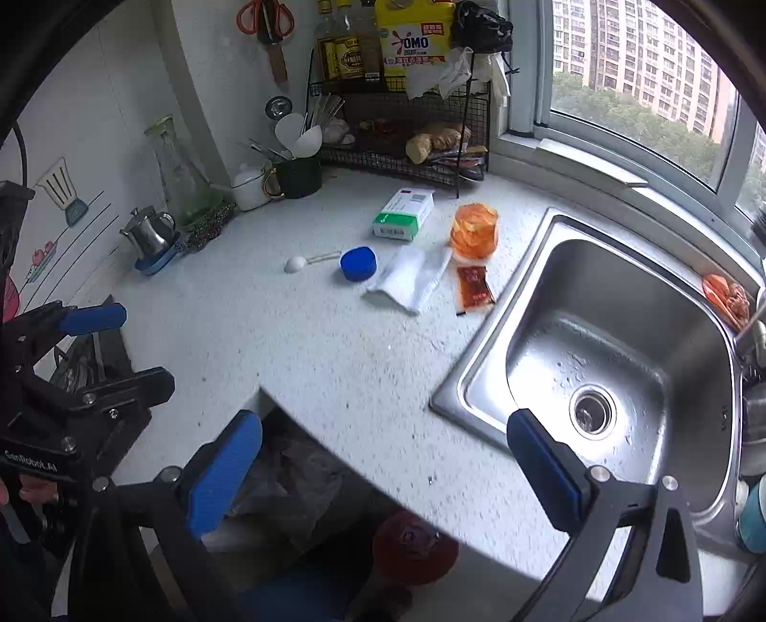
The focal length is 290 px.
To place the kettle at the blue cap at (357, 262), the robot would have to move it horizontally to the right in the image.
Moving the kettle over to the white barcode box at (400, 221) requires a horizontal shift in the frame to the right.
